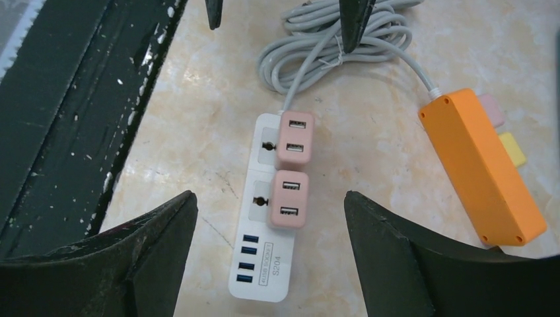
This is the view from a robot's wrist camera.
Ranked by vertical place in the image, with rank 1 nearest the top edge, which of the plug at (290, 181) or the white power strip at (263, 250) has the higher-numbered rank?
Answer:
the white power strip
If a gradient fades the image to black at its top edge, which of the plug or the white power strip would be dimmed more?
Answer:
the plug
